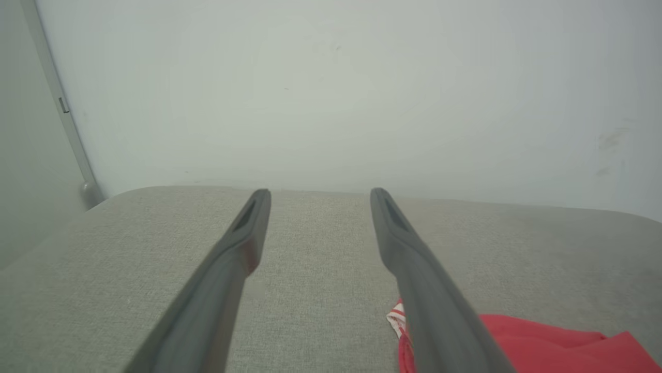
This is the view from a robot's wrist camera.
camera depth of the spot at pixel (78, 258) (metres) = 0.291
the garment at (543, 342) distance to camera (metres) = 0.199
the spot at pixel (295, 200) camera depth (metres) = 0.443
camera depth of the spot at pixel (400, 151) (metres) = 0.638
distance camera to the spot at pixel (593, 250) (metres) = 0.343
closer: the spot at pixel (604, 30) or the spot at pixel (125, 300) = spot at pixel (125, 300)
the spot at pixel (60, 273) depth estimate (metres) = 0.269
